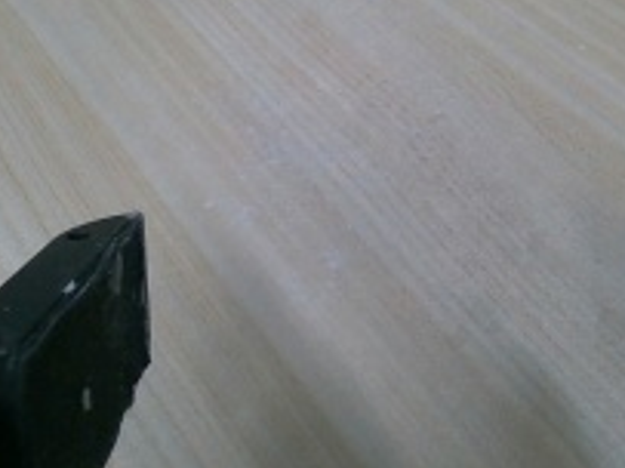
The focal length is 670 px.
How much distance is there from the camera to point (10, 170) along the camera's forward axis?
0.495 feet

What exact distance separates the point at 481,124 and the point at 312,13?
0.051 meters

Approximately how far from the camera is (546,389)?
12.4 cm

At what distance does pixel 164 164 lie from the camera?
14.9 centimetres

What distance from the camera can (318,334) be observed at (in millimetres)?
131

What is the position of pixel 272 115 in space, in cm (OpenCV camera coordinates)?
(-0.9, -2.7, 15.2)

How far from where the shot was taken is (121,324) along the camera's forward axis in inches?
3.34

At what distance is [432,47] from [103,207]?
0.084 meters

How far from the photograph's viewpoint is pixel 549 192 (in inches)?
5.49

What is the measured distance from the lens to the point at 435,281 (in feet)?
0.439

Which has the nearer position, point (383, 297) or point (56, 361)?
point (56, 361)

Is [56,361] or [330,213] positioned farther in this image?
[330,213]

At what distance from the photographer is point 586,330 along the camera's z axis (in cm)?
12.8

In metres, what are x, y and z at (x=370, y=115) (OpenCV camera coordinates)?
(0.013, -0.027, 0.150)

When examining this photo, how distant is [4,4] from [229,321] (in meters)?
0.106

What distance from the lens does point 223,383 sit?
0.129m

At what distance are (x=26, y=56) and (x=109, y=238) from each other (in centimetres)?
10.1

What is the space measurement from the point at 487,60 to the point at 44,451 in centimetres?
12.6

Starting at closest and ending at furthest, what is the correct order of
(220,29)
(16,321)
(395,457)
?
(16,321) < (395,457) < (220,29)

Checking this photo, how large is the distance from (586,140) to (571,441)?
64 mm

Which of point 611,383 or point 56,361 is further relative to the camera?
point 611,383

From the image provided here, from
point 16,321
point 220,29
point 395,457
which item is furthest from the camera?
point 220,29

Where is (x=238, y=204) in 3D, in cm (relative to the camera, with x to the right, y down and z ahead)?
(-1.6, -0.6, 14.4)
